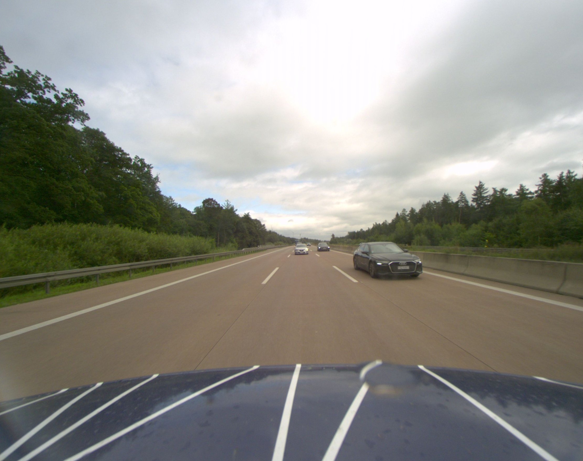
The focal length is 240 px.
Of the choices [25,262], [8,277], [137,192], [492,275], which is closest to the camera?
[492,275]

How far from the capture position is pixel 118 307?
6.94m

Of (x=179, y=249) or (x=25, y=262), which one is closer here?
(x=25, y=262)

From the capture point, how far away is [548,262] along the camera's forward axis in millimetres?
6908

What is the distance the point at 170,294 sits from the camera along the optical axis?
852 cm

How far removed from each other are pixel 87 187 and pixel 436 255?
4053 centimetres

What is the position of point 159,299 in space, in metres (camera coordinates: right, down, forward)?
(-4.23, 2.24, 7.68)

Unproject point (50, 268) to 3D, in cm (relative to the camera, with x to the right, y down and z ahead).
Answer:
(-1214, 198, 1233)

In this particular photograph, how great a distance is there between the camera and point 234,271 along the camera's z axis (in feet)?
49.1

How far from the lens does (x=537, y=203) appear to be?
39689 mm

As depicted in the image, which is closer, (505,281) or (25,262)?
(505,281)

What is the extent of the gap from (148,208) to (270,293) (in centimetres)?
4460

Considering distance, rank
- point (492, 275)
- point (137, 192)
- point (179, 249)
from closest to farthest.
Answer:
1. point (492, 275)
2. point (179, 249)
3. point (137, 192)

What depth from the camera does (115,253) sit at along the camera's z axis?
56.1 feet

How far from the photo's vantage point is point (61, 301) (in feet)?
26.2

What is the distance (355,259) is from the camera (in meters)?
12.9

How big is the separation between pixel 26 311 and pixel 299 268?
36.8 ft

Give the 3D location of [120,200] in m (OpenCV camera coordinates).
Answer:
(-29.33, -4.96, 42.52)

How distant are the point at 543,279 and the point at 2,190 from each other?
31.6m

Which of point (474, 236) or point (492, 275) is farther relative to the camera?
point (474, 236)

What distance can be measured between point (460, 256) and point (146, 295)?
13.0m

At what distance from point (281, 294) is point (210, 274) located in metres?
7.30

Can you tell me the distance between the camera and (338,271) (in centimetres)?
1250
